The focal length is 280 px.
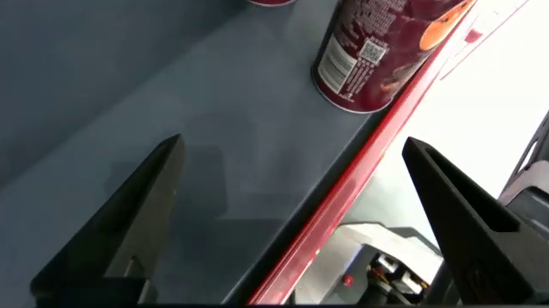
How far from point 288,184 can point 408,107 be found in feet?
0.409

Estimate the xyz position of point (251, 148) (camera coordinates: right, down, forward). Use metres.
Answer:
(-0.015, -0.003, 0.181)

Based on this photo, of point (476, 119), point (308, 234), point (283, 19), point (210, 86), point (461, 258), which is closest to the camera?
point (461, 258)

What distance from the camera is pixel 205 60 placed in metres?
0.206

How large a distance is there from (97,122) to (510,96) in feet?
6.193

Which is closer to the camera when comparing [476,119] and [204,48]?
[204,48]

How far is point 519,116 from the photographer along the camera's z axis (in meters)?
1.428

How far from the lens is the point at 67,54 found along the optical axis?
0.196 meters

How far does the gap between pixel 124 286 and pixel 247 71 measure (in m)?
0.171

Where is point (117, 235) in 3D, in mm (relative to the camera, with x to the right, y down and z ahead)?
(-41, 21, 73)

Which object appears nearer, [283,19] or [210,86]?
[210,86]

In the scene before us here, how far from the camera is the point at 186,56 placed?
206 mm

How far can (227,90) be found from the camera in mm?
198

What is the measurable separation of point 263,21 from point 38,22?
163 mm

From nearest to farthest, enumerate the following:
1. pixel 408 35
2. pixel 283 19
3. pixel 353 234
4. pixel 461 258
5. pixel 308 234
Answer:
1. pixel 461 258
2. pixel 408 35
3. pixel 308 234
4. pixel 283 19
5. pixel 353 234

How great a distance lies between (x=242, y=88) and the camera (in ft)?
0.655

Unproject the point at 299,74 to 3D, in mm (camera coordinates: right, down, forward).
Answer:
(18, -59, 210)

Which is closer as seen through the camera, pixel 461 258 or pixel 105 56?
pixel 461 258

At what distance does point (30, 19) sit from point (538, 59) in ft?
6.936

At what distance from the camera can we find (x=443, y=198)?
9.8 cm

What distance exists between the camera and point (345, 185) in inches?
7.24

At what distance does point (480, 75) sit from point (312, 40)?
5.594 feet

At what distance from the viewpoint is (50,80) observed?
0.609ft
